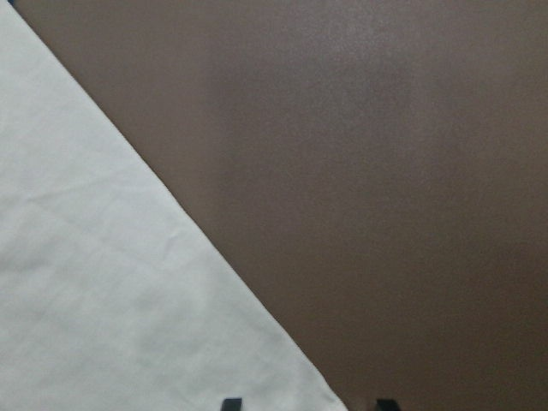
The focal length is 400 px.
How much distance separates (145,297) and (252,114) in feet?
0.32

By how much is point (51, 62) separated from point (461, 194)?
205 mm

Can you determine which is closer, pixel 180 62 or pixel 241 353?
pixel 241 353

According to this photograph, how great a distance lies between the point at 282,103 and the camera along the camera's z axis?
0.599 ft

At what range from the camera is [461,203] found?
0.553ft

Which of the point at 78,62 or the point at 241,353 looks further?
the point at 78,62

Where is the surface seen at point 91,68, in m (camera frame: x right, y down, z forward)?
(-0.091, -0.067, 0.196)

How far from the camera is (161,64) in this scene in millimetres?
192

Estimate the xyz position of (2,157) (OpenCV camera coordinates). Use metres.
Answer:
(-0.134, -0.023, 0.195)

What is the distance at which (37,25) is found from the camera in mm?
203

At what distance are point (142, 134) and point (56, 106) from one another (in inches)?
1.87

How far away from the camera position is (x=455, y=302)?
16.4 cm

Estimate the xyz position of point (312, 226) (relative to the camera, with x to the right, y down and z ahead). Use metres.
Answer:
(0.017, 0.010, 0.174)

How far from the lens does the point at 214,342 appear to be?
172 mm

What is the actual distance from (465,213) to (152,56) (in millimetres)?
162

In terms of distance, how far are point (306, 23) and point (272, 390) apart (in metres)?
0.17

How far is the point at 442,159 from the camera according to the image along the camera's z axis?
0.17m

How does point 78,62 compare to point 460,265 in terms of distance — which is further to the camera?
point 78,62

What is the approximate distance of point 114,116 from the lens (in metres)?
0.19

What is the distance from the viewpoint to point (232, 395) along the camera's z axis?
16.9cm
